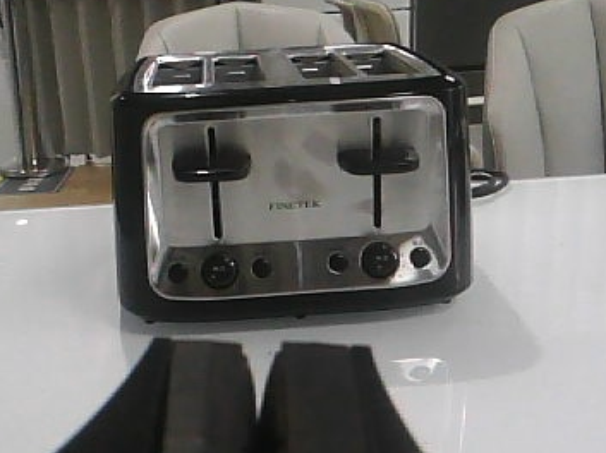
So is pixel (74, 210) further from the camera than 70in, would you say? Nope
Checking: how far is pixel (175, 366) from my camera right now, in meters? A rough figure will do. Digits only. 0.11
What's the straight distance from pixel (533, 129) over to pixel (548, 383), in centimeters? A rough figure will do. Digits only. 88
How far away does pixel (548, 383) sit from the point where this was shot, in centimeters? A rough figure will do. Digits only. 54
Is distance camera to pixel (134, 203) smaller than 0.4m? Nope
